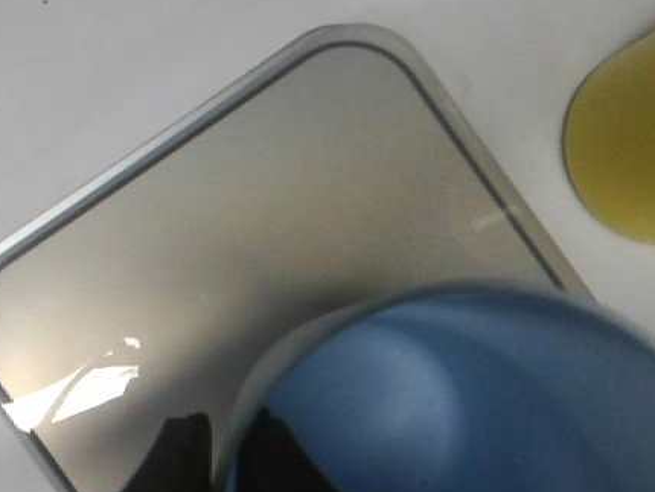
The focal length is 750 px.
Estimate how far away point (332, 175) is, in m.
0.190
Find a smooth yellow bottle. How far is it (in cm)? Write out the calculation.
Position in the image: (635, 140)
Endpoints: (635, 41), (635, 238)
Span in pixels = 238 − 41 = 197 px
Physical span ≈ 5.6 cm
Distance from the camera = focal length × physical span / span in pixels = 750 × 5.6 / 197 = 21.3 cm
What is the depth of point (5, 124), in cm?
22.4
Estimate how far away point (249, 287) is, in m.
0.188
